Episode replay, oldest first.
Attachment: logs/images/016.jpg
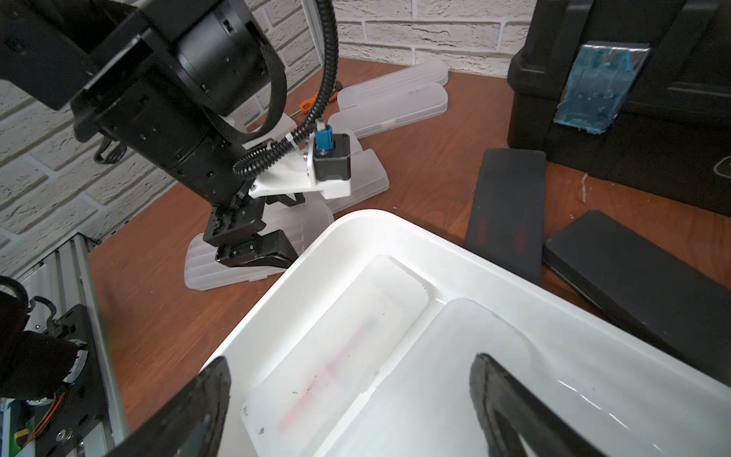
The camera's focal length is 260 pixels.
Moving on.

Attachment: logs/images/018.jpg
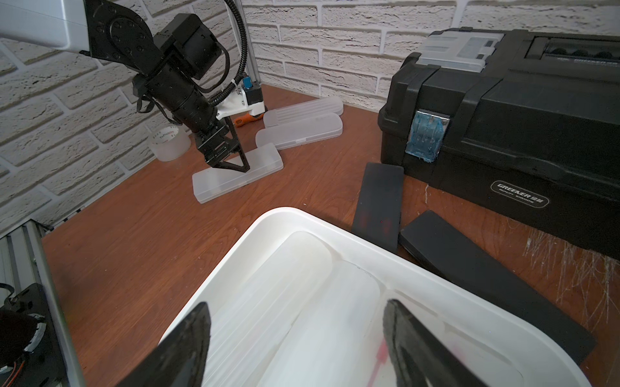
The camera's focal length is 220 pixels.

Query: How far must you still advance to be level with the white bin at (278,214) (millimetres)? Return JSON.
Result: {"estimate_mm": 215}
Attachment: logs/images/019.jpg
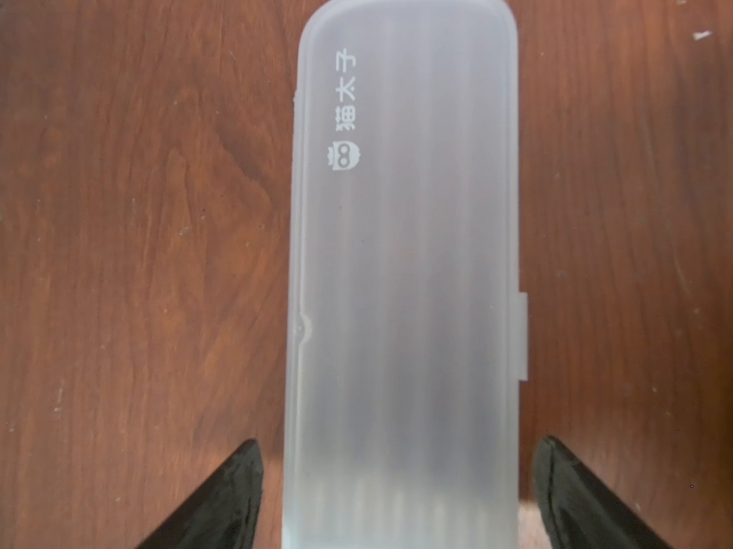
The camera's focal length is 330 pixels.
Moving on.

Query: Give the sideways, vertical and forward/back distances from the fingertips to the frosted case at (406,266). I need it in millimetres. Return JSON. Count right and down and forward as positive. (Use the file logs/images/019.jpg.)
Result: {"right_mm": 1, "down_mm": -38, "forward_mm": 40}
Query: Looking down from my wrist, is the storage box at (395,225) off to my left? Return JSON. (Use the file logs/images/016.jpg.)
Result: {"estimate": false}
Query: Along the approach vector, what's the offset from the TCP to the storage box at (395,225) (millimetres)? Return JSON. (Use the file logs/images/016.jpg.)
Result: {"estimate_mm": 163}
